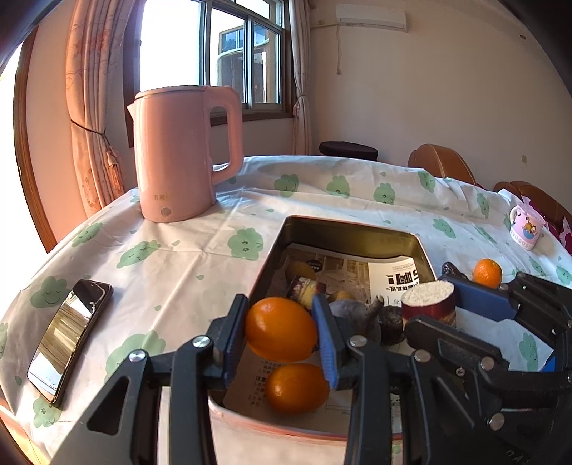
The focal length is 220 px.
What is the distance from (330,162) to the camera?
0.40 meters

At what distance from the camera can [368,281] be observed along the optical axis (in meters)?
0.21

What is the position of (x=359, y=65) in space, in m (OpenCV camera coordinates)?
(0.871, -1.971, 1.677)

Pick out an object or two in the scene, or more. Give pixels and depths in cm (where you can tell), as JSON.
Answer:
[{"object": "phone", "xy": [70, 338]}, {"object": "paper-lined metal tray", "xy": [352, 224], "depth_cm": 22.3}, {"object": "pink kettle", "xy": [182, 154], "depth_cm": 28.3}, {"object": "small pink mug", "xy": [527, 231]}]

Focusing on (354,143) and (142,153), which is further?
(354,143)

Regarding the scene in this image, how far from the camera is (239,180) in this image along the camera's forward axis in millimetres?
404

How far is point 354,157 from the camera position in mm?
1842

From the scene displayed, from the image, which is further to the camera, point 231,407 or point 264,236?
point 264,236

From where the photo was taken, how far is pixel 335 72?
6.031 feet

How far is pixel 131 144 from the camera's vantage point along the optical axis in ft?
2.50

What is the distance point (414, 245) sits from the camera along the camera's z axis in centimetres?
20.4

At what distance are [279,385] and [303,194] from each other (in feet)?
1.04

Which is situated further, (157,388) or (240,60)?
(240,60)

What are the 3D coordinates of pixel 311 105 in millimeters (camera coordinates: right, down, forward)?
(358, -1592, 2116)

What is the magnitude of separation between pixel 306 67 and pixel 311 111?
0.55 meters

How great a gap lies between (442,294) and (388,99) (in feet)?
8.42

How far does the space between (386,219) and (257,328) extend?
1.001 ft

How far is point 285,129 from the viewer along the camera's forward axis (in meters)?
2.01
